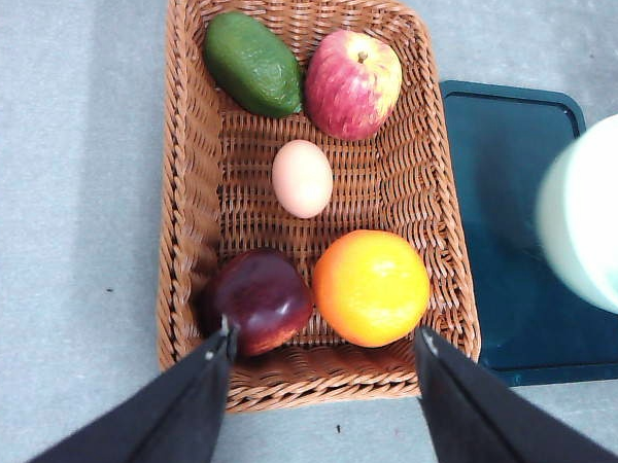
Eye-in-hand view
Input: Please report the distance between the lens and the avocado at (252, 64). (Unit: millimeters) No need to be exact.
Output: It's 329 millimetres away.
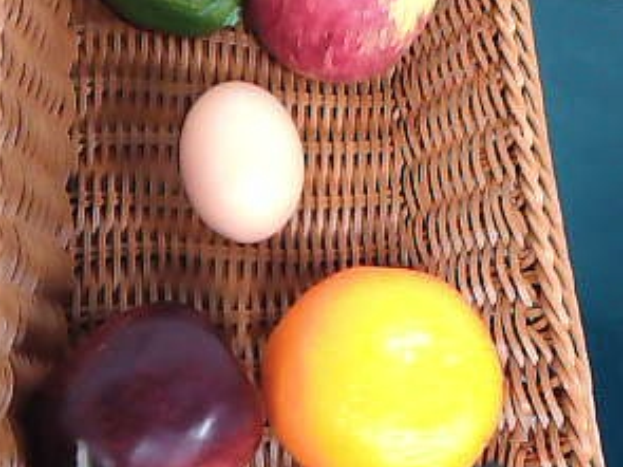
Input: Please report the distance between the lens and the pale egg at (243, 163). (Unit: millimeters) No need to be exact.
Output: It's 323 millimetres away.
